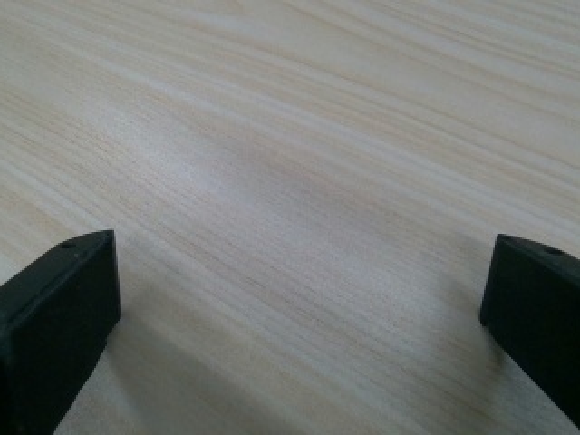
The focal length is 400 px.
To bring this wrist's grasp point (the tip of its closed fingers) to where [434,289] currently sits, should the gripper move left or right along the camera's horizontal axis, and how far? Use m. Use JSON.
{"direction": "right", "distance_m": 0.038}

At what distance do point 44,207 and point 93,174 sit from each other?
0.02 meters

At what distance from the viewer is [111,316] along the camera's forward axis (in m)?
0.09

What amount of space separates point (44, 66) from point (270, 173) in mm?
93

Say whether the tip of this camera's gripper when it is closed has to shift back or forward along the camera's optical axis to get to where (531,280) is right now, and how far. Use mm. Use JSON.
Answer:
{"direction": "back", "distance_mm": 35}

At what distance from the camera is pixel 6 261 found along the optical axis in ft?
0.34

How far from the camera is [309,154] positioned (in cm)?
12.5

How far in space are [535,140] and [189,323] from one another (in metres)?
0.12

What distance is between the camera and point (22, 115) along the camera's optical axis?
124 millimetres

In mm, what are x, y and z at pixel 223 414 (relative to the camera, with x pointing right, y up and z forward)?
(-15, -46, 90)

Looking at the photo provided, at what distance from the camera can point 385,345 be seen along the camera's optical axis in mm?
100

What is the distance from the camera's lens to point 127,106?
0.13 metres

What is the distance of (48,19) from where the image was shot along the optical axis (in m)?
0.15

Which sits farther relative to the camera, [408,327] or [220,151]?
[220,151]

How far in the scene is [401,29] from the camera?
0.504 feet

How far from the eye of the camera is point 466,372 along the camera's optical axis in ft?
0.32

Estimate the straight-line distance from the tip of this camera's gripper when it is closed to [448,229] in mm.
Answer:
45

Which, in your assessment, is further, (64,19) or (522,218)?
(64,19)

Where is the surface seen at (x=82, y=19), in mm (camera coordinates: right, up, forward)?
(-81, 77, 147)

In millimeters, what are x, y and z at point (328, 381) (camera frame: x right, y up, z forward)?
(9, -39, 95)

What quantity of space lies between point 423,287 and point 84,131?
0.11 metres

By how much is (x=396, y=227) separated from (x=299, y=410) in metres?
0.06

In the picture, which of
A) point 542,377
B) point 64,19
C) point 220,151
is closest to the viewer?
point 542,377

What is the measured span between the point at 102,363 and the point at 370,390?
6.5cm

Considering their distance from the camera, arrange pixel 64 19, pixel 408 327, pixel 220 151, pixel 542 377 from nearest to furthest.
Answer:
pixel 542 377, pixel 408 327, pixel 220 151, pixel 64 19

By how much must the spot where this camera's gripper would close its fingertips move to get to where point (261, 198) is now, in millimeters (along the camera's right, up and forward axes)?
(-9, 12, 4)
